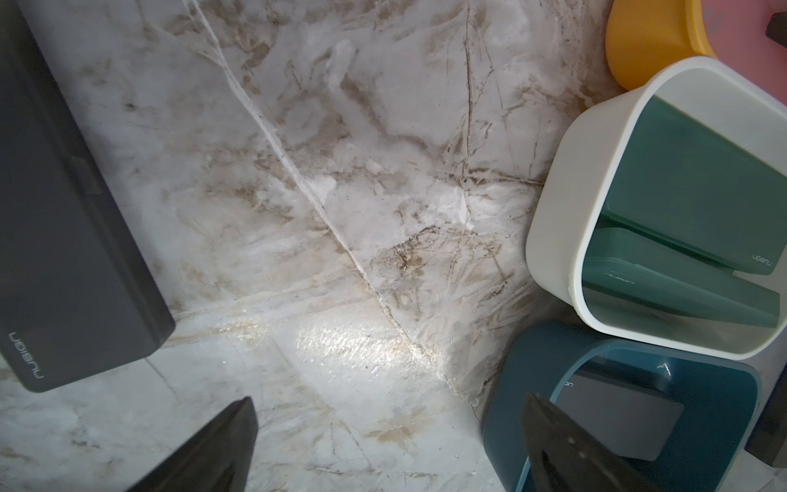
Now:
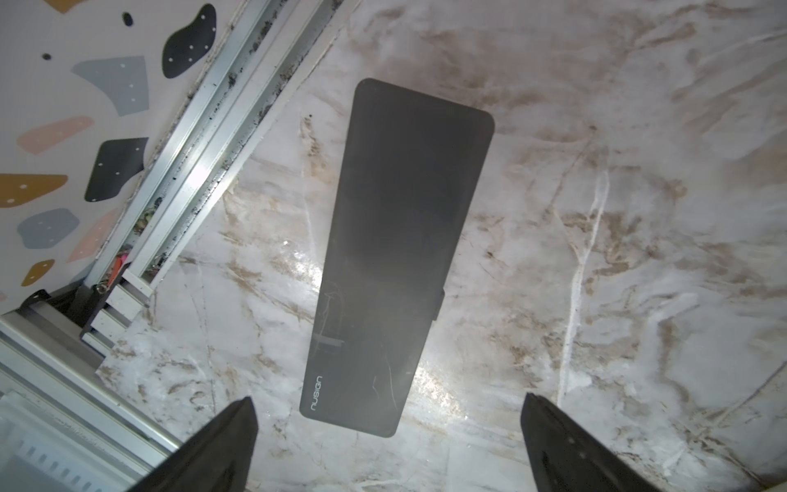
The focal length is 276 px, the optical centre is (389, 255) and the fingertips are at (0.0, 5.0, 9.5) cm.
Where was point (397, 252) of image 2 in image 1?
out of view
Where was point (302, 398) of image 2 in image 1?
[18, 371]
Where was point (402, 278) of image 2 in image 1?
out of view
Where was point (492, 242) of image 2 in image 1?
[122, 92]
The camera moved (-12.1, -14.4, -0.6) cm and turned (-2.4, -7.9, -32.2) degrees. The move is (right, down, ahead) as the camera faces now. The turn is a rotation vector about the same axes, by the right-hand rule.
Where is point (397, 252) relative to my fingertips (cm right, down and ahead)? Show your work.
Match in image 1: out of view, so can't triangulate
Estimated depth ≈ 14.8 cm
Right of the camera = (x − centre x) × depth ÷ focal length = (397 − 389) × 14.8 ÷ 276 = 0.4 cm
Down from the camera = (y − centre y) × depth ÷ focal length = (252 − 255) × 14.8 ÷ 276 = -0.2 cm
Offset = (right, down, depth) − fingertips = (0.4, -0.2, 14.8) − (0.0, 5.0, 9.5) = (0.4, -5.2, 5.3) cm
Would the fingertips close on that exact spot? no
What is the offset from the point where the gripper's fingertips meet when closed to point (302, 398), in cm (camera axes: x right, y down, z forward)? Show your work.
Match in image 1: (18, 371)
Lens distortion: small
Corrected for the turn = (18, 371) rotated by (2.4, 7.9, 32.2) degrees = (107, 170)
Parallax in y = 170 − 398 = -228 px
Pixels from centre = 170 − 255 = -85 px
Depth = (focal length × move down − pixels from centre × move ahead) ÷ parallax = (276 × (-14.4) − (-85) × (-0.6)) ÷ (-228) = (-3974.4 − 51) ÷ (-228) = -4025.4 ÷ (-228) = 17.7 cm
Right of the camera ≈ -5.5 cm
Down from the camera ≈ 8.5 cm
Offset = (right, down, depth) − fingertips = (-5.5, 8.5, 17.7) − (0.0, 5.0, 9.5) = (-5.5, 3.5, 8.2) cm
Would the fingertips close on that exact spot? no
